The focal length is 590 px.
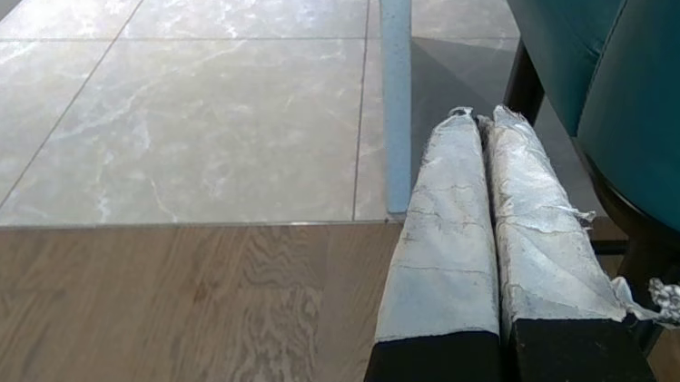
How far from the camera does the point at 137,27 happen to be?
1612mm

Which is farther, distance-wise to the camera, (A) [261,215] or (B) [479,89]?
(B) [479,89]

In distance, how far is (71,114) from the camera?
53.27 inches

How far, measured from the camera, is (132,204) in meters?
1.141

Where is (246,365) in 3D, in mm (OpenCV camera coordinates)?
(-131, 250, 890)

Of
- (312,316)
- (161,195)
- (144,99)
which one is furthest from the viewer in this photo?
(144,99)

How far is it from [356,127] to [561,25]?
36.61 inches

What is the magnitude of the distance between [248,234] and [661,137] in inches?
34.75

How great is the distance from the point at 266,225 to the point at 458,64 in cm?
64.6

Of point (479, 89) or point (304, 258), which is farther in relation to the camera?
point (479, 89)

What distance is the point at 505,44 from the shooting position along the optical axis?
4.790 ft

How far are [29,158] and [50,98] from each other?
20.4cm

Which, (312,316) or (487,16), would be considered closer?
(312,316)

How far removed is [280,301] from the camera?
0.961 meters

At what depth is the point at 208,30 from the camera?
158.9cm

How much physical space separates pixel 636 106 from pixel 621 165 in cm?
3.3

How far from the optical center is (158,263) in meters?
1.035

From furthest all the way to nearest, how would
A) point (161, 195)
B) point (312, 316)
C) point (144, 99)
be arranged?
point (144, 99), point (161, 195), point (312, 316)

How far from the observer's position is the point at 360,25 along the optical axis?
1569 millimetres

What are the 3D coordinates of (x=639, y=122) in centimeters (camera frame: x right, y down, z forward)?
(13.3, -3.0, 24.6)

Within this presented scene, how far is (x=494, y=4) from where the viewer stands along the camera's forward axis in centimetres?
161.4

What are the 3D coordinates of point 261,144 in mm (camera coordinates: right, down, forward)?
(-156, -96, 1235)

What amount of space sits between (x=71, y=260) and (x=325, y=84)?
636 millimetres
